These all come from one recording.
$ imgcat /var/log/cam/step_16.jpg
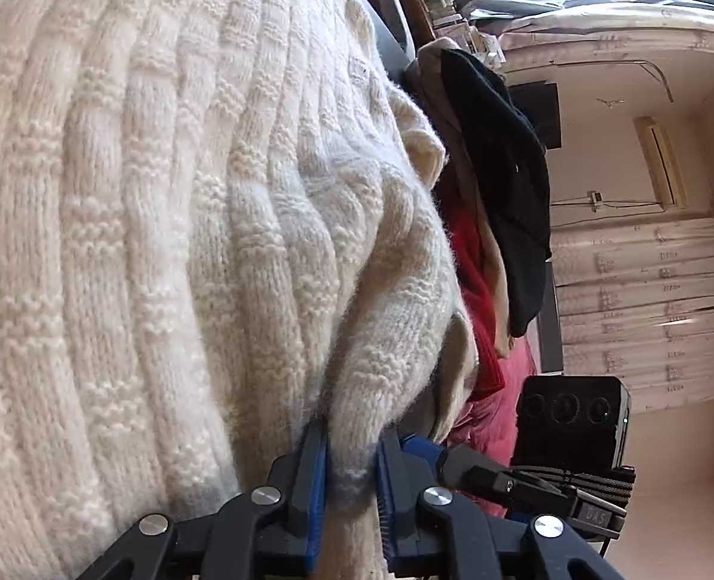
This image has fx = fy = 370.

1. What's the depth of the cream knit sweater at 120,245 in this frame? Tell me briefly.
Maybe 7.6 centimeters.
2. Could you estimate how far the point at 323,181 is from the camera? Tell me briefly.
Approximately 14.7 centimeters.
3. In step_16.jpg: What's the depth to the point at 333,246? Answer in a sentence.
It's 12.7 centimeters away.
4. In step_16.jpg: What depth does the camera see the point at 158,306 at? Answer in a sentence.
I'd estimate 8.3 centimeters.
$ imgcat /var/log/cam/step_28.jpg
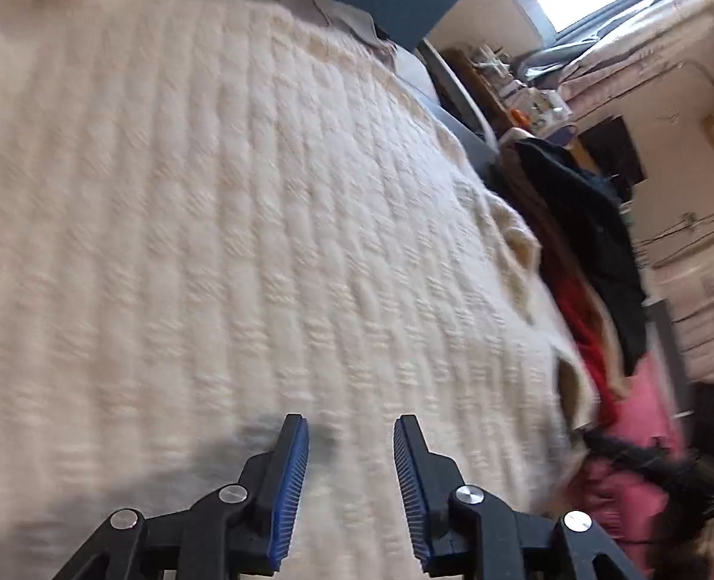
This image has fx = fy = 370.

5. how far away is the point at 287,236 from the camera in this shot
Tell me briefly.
Around 17.1 centimeters.
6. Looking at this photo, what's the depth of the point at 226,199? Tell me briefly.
About 15.7 centimeters from the camera.
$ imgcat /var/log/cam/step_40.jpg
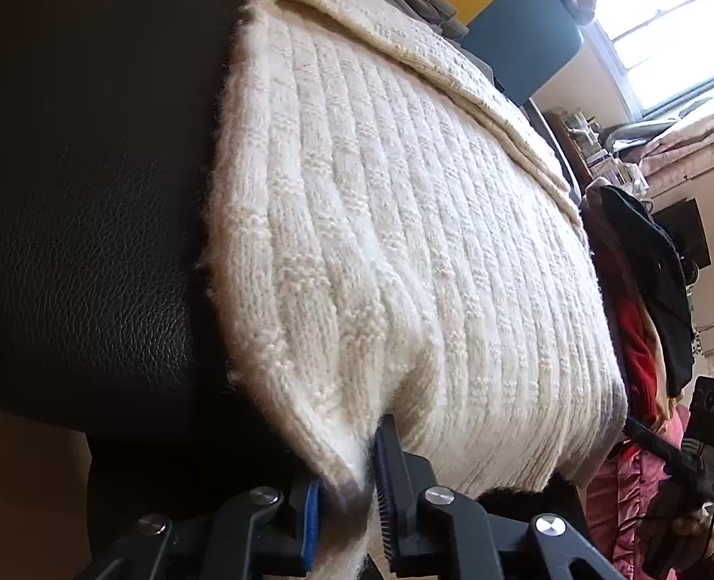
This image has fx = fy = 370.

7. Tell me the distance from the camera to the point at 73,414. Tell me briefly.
7.7 centimeters from the camera.
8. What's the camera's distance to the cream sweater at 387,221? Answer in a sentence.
Its depth is about 16.2 centimeters.
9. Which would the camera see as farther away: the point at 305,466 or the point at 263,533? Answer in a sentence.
The point at 305,466 is the farther one.
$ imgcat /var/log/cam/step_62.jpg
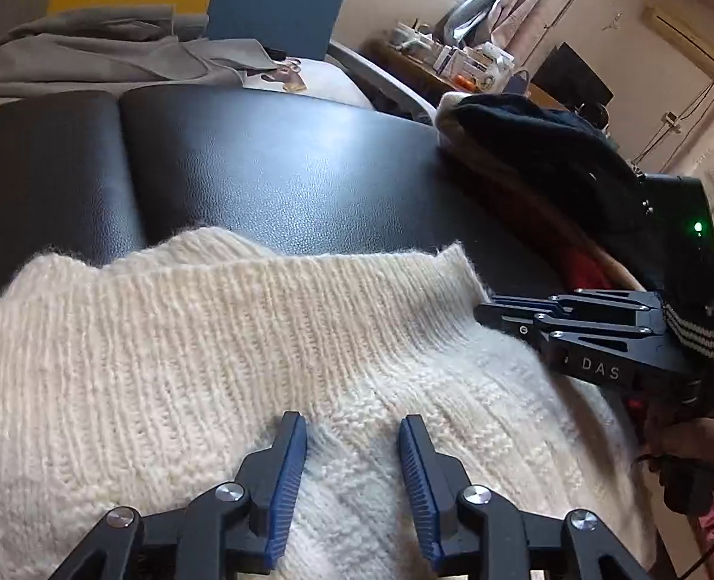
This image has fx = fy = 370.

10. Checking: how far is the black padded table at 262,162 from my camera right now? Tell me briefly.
Approximately 27.3 centimeters.
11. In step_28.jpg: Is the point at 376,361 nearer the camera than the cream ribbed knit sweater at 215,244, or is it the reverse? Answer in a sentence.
It looks like the cream ribbed knit sweater at 215,244 is nearer.
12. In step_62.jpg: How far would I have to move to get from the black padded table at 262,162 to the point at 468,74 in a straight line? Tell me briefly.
Roughly 129.3 centimeters.
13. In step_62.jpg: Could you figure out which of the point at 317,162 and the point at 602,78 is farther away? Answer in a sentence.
The point at 602,78 is the more distant one.
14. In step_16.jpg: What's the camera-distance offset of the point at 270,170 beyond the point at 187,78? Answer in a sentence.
Depth difference is 3.2 centimeters.
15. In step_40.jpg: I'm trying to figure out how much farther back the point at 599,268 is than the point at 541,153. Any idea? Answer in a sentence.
Depth difference is 22.4 centimeters.
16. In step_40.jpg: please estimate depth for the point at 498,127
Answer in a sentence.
I'd estimate 31.1 centimeters.
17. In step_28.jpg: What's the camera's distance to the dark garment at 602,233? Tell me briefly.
Maybe 46.6 centimeters.
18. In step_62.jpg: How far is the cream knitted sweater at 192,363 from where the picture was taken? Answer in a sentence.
The depth is 11.9 centimeters.
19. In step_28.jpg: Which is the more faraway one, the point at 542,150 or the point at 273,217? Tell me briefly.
the point at 542,150
